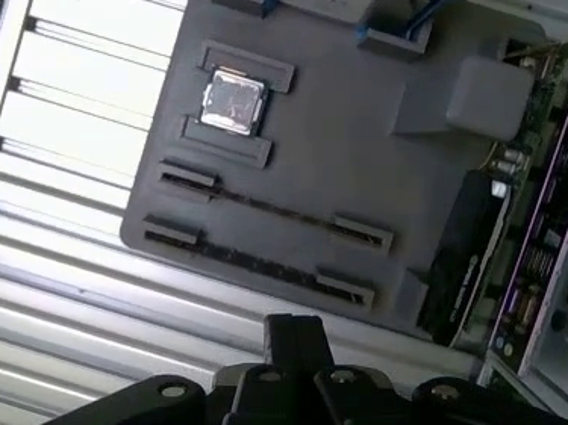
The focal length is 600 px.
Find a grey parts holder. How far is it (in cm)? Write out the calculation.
Location: (318, 209)
Opposite edges: (283, 296), (360, 40)
Apparent span = sqrt((360 - 283)^2 + (296 - 40)^2) = 267 px
Actual span: about 16.5 cm
Depth = focal length * actual span / apparent span = 600 * 16.5 / 267 = 37.1 cm
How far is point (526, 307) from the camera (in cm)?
33.8
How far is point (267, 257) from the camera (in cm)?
37.2
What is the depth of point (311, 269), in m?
0.373
